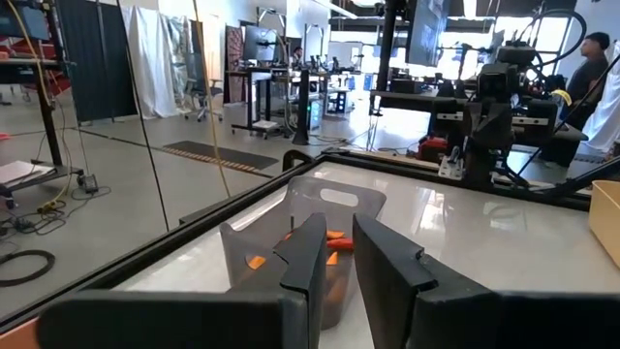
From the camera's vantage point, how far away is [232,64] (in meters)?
4.684

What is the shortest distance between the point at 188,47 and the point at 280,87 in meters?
1.778

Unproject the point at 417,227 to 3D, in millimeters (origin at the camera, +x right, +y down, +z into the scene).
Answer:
(168, 80, 504)

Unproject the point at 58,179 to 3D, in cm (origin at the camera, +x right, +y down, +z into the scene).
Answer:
(-222.5, 1.9, 272.0)

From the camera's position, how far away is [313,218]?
9.9 cm

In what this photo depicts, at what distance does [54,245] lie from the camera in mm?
1826

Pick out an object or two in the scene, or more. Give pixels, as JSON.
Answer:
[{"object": "person", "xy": [588, 58]}]

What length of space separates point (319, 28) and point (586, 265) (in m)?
4.734

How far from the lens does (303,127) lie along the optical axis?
4202 millimetres

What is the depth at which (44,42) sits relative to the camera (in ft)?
7.878

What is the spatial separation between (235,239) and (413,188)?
472 millimetres

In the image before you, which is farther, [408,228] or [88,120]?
[88,120]

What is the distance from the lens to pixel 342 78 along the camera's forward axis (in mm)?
4607

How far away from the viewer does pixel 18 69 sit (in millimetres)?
2088

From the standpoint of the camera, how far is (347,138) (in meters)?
3.987

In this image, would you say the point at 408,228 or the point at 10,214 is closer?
the point at 408,228

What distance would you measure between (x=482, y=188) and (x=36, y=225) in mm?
2575

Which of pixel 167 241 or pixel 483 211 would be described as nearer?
pixel 167 241
